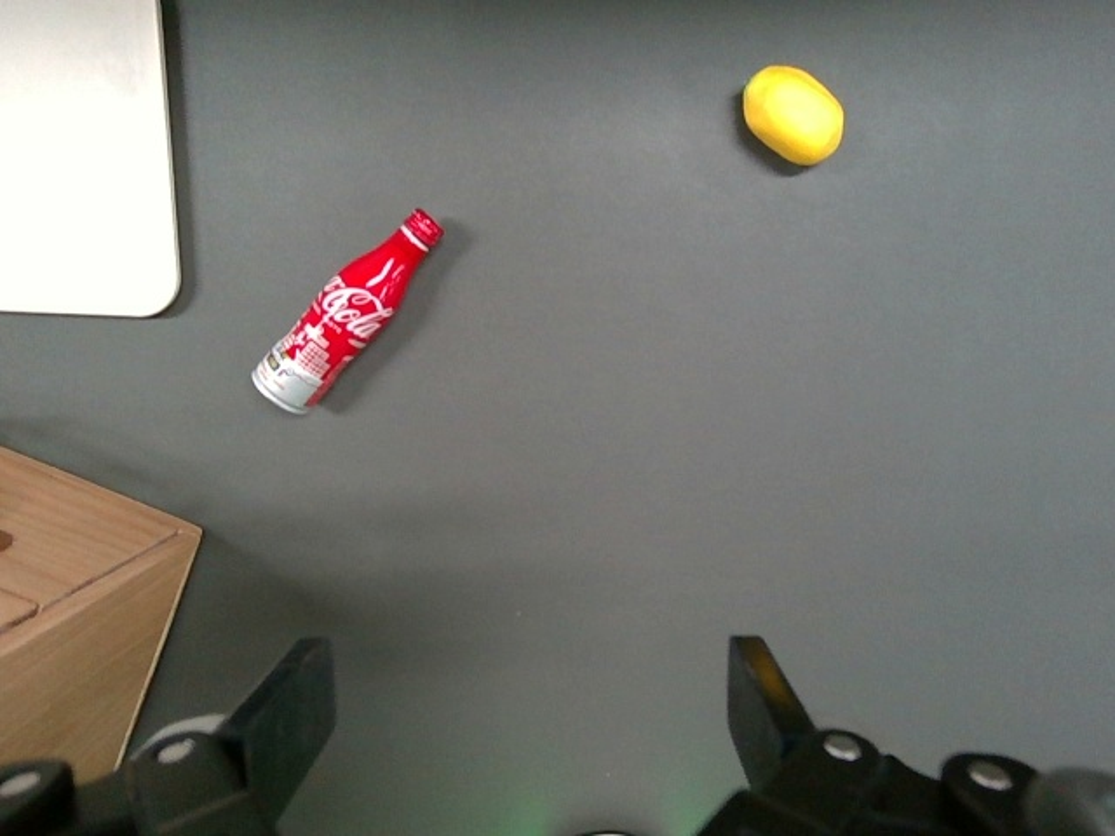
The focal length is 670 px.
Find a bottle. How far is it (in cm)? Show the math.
Location: (358, 300)
Edges: (273, 401), (429, 218)
Span in pixels = sqrt((429 - 273)^2 + (401 - 218)^2) = 240 px
Actual span ≈ 18.8 cm
Distance = focal length * actual span / span in pixels = 670 * 18.8 / 240 = 52.5 cm
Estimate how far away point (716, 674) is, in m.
0.61
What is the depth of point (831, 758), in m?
0.09
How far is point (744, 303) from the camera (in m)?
0.56
